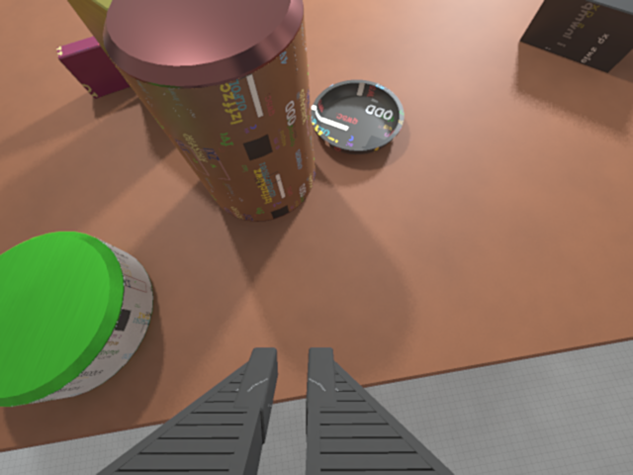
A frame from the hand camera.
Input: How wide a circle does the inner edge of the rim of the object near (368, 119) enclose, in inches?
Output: around 2.4 in
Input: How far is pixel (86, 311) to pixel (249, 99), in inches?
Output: around 5.0 in
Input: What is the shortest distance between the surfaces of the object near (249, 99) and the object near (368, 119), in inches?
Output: around 0.4 in
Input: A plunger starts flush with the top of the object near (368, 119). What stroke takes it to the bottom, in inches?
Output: around 0.3 in
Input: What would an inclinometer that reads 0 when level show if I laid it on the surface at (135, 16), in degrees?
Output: around 0 degrees
